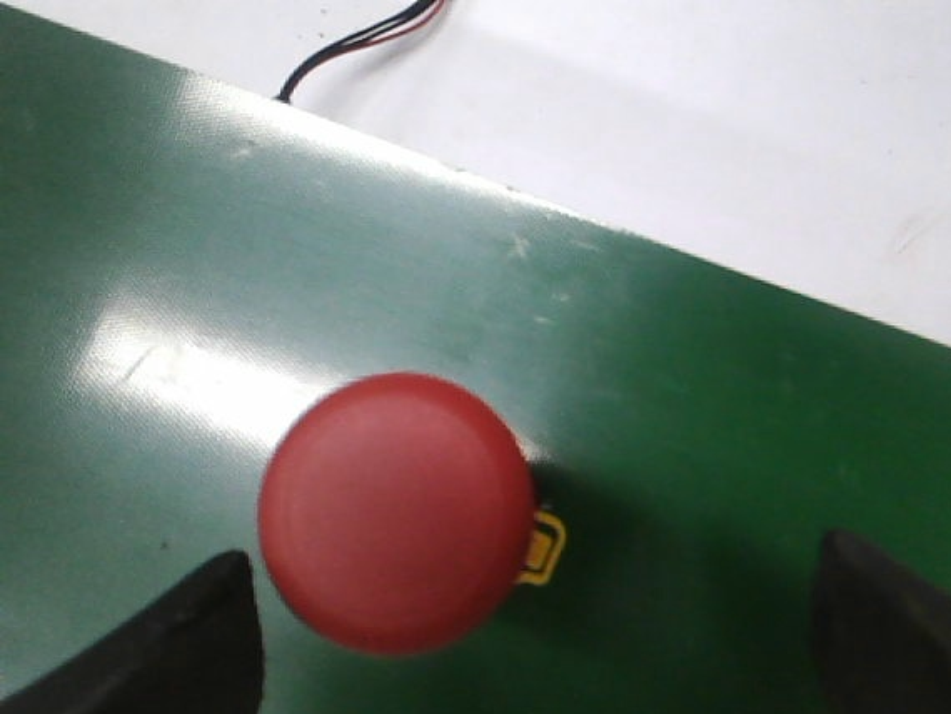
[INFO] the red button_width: 36 mm
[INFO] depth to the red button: 103 mm
